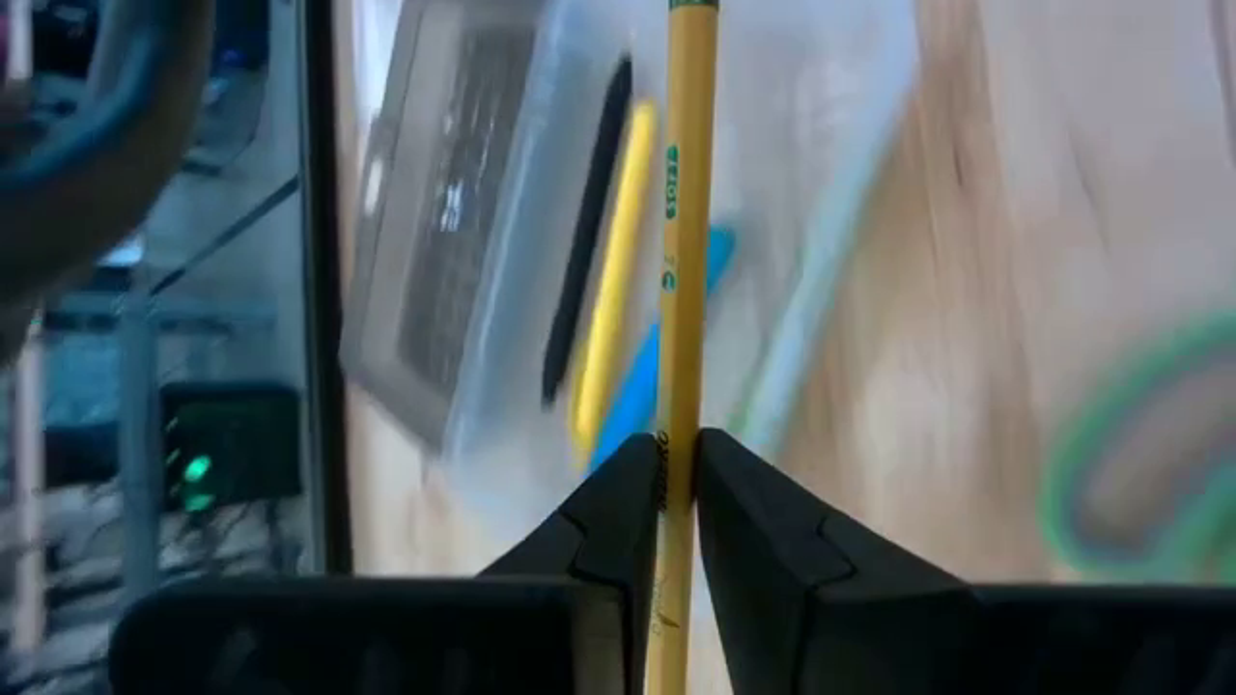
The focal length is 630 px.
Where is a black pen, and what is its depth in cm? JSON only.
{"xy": [607, 145], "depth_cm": 24.4}
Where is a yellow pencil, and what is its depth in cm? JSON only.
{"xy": [603, 348], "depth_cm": 24.1}
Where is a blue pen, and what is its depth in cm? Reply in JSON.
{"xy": [628, 417], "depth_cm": 23.3}
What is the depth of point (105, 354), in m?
2.696
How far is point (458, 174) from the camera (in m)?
0.331
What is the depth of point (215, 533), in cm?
270.1
